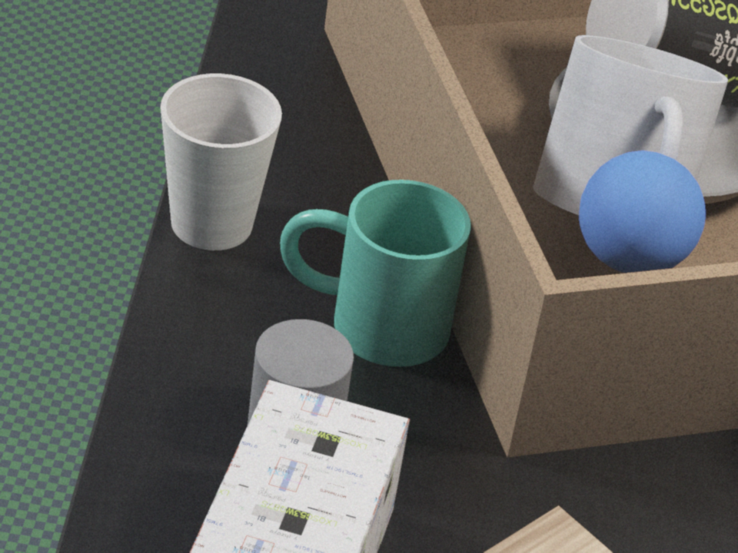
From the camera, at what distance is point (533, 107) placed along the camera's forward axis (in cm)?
135.6

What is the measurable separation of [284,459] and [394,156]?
1.038 ft

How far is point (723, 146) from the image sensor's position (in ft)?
4.39

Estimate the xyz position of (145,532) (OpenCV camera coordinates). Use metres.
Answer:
(-0.114, 0.130, 1.052)

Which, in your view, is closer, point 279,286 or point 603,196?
point 603,196

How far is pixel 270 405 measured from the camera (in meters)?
1.03

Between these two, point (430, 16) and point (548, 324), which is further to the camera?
point (430, 16)

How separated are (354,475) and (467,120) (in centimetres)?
23.8

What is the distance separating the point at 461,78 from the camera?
137.0cm

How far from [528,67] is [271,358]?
1.304 ft

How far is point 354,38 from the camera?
1.33 meters

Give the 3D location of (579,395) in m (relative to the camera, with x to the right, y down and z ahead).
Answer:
(0.112, 0.064, 1.101)

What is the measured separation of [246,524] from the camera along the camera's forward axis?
971 millimetres

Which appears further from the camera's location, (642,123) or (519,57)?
(519,57)

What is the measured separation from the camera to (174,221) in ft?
4.00

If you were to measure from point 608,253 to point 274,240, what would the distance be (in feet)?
0.76

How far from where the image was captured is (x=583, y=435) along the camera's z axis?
112.5 centimetres
